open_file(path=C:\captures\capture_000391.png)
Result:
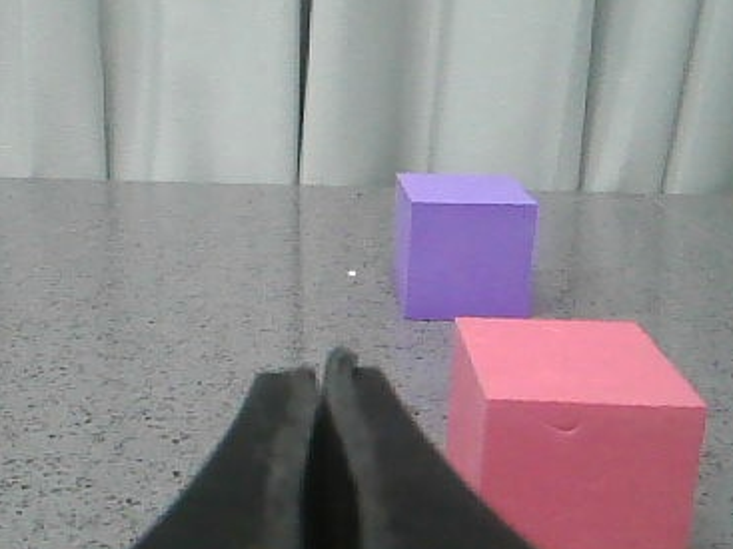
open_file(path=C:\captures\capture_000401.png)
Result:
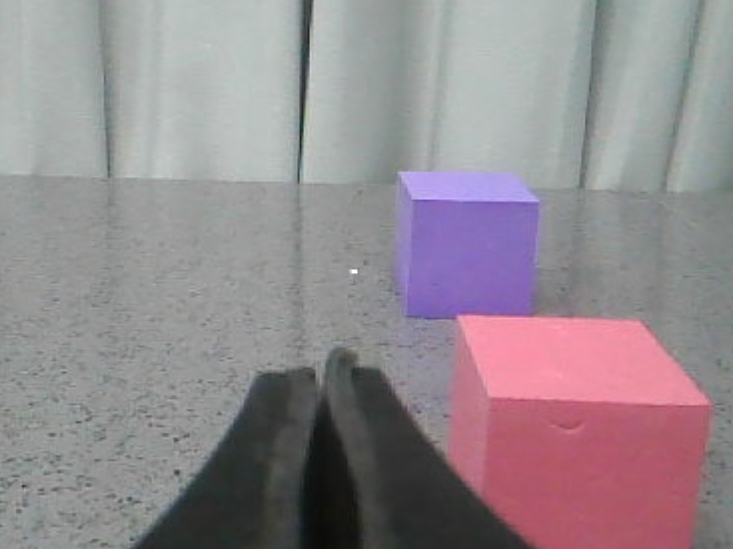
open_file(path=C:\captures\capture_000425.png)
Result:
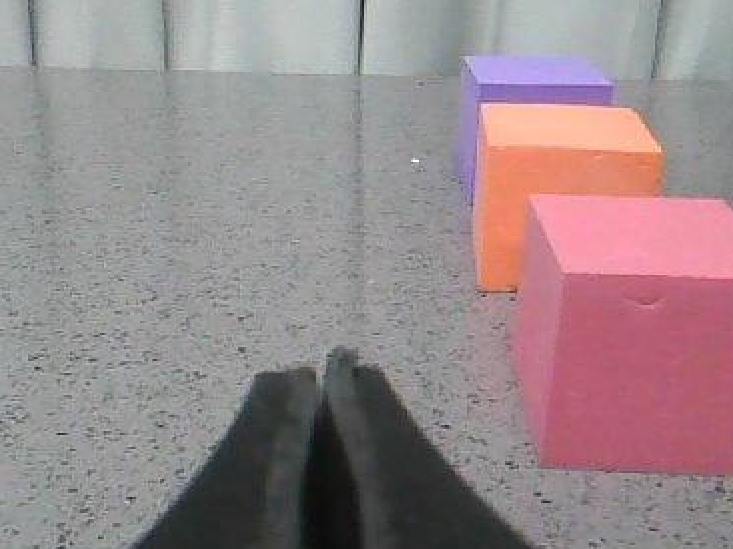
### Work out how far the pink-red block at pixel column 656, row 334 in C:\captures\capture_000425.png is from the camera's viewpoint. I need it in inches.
10.5 inches

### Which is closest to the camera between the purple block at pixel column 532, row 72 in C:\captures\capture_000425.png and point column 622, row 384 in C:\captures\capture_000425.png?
Point column 622, row 384 in C:\captures\capture_000425.png

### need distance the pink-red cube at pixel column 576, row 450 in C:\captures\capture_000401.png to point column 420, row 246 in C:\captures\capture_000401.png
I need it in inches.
8.2 inches

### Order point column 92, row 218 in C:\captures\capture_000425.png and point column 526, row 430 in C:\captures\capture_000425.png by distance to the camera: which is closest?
Point column 526, row 430 in C:\captures\capture_000425.png

